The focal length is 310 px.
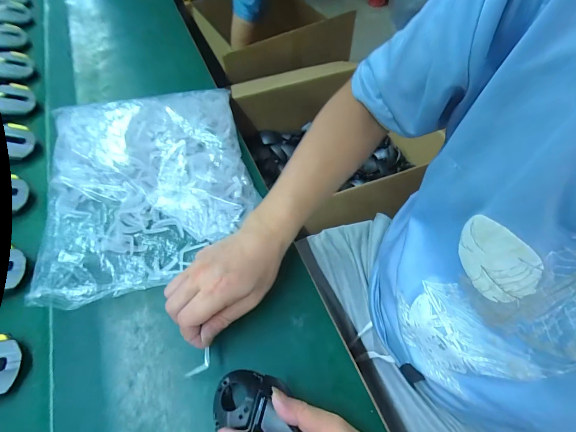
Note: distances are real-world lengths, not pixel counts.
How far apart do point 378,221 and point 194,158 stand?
0.312 meters

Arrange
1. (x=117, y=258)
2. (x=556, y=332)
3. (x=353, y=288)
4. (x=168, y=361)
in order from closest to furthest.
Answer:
(x=556, y=332) < (x=168, y=361) < (x=117, y=258) < (x=353, y=288)

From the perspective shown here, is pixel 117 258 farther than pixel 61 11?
No

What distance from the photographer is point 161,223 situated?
0.427 m

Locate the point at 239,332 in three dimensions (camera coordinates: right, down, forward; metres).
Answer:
(-0.055, 0.134, 0.353)

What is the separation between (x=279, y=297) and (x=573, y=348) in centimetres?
27.1

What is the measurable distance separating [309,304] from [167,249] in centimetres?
19.9

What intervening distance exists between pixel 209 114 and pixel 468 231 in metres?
0.427

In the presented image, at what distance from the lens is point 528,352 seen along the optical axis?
0.258 meters

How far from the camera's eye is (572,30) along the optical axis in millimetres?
181

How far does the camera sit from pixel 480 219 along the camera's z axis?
25.2cm

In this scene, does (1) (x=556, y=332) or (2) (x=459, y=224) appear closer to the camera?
(1) (x=556, y=332)

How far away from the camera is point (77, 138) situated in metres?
0.477

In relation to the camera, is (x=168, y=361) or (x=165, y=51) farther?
(x=165, y=51)

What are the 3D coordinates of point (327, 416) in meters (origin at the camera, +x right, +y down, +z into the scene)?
(0.036, 0.182, 0.280)

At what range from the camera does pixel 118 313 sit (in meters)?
0.363

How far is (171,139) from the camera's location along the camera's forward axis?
47.6 cm

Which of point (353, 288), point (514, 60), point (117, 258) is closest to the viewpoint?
point (514, 60)

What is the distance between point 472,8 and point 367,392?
35.4cm

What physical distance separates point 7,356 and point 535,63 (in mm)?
541

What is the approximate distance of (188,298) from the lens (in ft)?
1.008

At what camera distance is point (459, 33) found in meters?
0.238

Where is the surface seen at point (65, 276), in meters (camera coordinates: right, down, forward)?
(-0.257, 0.070, 0.356)
